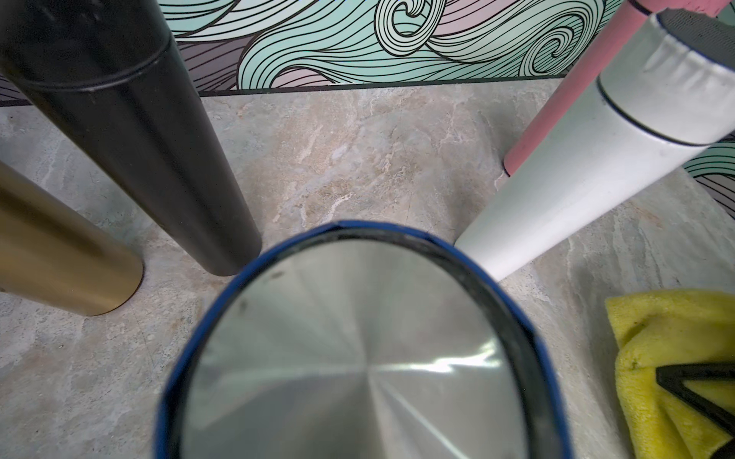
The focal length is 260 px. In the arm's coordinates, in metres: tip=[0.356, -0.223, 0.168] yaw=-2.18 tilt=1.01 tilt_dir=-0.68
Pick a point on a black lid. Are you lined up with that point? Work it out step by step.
Black lid: at (67, 42)
Where the gripper would land if lowered vertically: (343, 390)
Offset right in the image ~ -0.109 m
Offset up in the image ~ 0.096 m
Image right, in the arm's axes = (cos(yaw), sin(yaw)) = (cos(-2.18), sin(-2.18)) = (-0.572, -0.820)
Image up, in the arm's axes = (-sin(yaw), cos(yaw)) = (0.820, -0.572)
Move = offset right * image right + offset up * image up = -0.109 * (-0.572, -0.820) + 0.096 * (0.820, -0.572) = (0.141, 0.034) m
New position = tip + move = (0.356, -0.223) + (0.141, 0.034) = (0.497, -0.189) m
Length of the move = sqrt(0.141**2 + 0.034**2) = 0.145 m
Lined up (within 0.02 m)? 0.145 >= 0.02, so no
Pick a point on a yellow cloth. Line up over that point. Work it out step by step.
Yellow cloth: at (667, 434)
Where the gripper would land if lowered vertically: (343, 390)
Offset right in the image ~ 0.270 m
Offset up in the image ~ -0.032 m
Image right, in the arm's axes = (cos(yaw), sin(yaw)) = (cos(-2.18), sin(-2.18)) = (-0.572, -0.820)
Image up, in the arm's axes = (-sin(yaw), cos(yaw)) = (0.820, -0.572)
Move = offset right * image right + offset up * image up = 0.270 * (-0.572, -0.820) + (-0.032) * (0.820, -0.572) = (-0.181, -0.203) m
New position = tip + move = (0.356, -0.223) + (-0.181, -0.203) = (0.175, -0.426) m
Length of the move = sqrt((-0.181)**2 + (-0.203)**2) = 0.272 m
Lined up before the move (within 0.02 m)? 0.272 >= 0.02, so no
